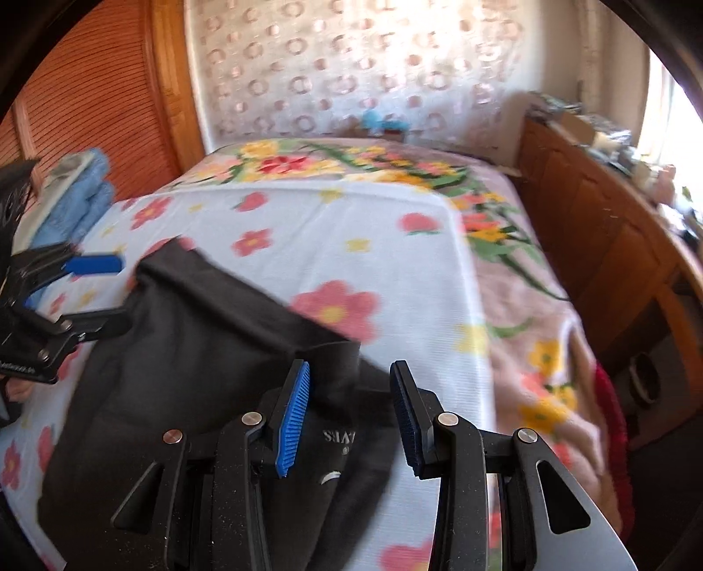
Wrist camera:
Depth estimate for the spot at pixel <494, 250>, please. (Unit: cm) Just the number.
60.9
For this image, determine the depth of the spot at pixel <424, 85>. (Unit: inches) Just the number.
49.3
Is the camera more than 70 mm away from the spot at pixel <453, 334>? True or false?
True
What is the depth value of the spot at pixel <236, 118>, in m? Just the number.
1.550
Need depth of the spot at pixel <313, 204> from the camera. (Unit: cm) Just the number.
24.8
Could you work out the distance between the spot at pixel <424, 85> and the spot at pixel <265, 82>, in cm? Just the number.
102.4
